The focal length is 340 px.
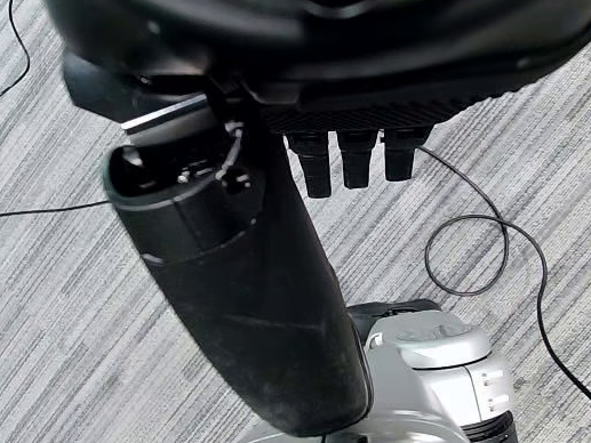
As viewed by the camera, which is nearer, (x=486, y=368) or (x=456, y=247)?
(x=486, y=368)

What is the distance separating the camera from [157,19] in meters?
0.045

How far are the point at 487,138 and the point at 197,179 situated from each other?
65.3 cm

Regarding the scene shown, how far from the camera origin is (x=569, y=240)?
0.554m

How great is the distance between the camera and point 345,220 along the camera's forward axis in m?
0.647

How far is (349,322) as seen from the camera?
10.7 cm

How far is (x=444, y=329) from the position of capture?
32.7cm

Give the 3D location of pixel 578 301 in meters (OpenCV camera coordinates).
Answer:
(0.473, 0.135, 0.542)

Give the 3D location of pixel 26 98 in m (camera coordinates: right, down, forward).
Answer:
(-0.643, -0.296, 0.869)

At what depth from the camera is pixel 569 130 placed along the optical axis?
1.821 feet

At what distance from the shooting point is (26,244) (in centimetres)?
85.0

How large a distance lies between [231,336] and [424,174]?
0.596 meters

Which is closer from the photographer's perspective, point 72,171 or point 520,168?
point 520,168

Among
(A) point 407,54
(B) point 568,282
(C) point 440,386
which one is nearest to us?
(A) point 407,54

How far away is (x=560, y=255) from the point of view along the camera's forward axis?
0.557 metres

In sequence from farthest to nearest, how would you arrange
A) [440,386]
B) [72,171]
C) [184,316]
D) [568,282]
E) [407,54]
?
[72,171], [568,282], [440,386], [184,316], [407,54]

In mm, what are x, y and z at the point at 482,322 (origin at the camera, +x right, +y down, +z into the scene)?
(325, 175, 576)

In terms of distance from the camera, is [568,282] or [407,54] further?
[568,282]

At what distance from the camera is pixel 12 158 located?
2.878ft

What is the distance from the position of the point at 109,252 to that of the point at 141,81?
809mm

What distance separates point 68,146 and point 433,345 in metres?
0.868

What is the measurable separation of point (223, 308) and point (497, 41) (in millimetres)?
73

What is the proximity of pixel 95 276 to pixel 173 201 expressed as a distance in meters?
0.834
